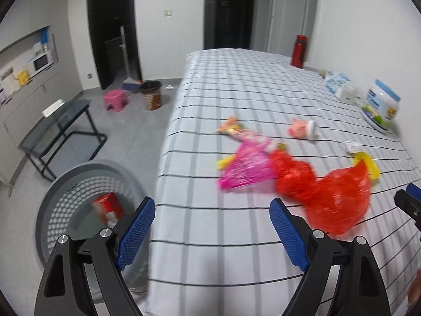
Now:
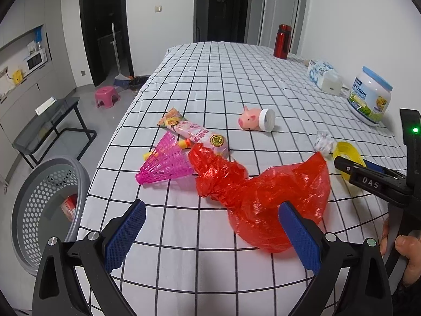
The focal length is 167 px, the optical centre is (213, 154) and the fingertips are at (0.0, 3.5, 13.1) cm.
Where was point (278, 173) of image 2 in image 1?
[344, 173]
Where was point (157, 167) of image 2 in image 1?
[241, 172]
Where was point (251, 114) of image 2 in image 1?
[300, 124]
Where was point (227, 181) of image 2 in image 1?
[307, 181]
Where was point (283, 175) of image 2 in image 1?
[346, 175]
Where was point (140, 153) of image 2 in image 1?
[210, 159]
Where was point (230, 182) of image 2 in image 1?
[312, 182]
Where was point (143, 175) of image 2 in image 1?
[228, 180]
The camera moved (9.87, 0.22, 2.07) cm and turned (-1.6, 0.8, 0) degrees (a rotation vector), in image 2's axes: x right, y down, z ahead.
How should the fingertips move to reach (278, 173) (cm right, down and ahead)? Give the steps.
Match in image 1: (344, 173)
Lens distortion: too large to triangulate
Depth by eye ≈ 14.0 cm
Right of the camera ≈ 5.8 cm
Down from the camera ≈ 1.7 cm
Offset = (right, down, depth) − fingertips = (5.8, 1.7, 14.0) − (0.0, 3.5, 13.1) = (5.8, -1.8, 0.9) cm
Between the fingers? no
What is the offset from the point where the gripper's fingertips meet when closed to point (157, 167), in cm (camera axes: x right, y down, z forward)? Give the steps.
Match in image 1: (241, 172)
Lens distortion: small
Without the rotation = (241, 172) rotated by (1.6, -0.8, 0) degrees = (239, 167)
Shift in x = 239 − 157 = 82 px
Pixels from centre = 239 − 213 = 26 px
Depth = (focal length × move right − pixels from centre × move ahead) ÷ shift = (167 × 9.87 − 26 × 2.07) ÷ 82 = (1648.29 − 53.82) ÷ 82 = 1594.47 ÷ 82 = 19.4 cm
Right of the camera ≈ -6.7 cm
Down from the camera ≈ 1.6 cm
Offset = (right, down, depth) − fingertips = (-6.7, 1.6, 19.4) − (0.0, 3.5, 13.1) = (-6.7, -1.9, 6.3) cm
Between the fingers? no
